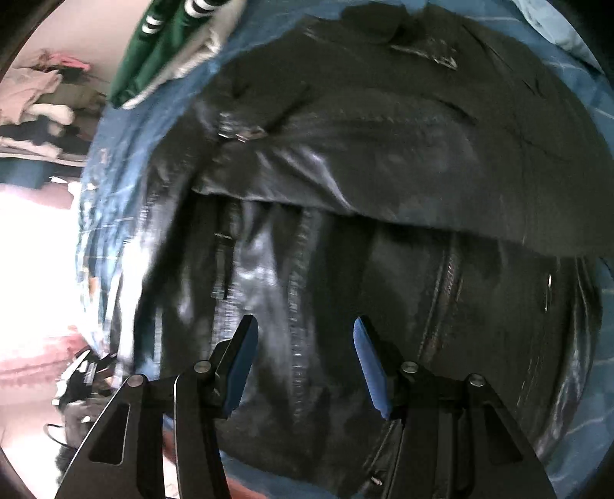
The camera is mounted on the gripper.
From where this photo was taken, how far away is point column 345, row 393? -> 15.5 cm
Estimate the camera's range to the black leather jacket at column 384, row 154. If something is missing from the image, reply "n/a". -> 15.0 cm
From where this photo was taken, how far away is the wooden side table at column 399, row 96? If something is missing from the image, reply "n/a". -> n/a
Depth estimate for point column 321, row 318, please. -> 16.5 cm
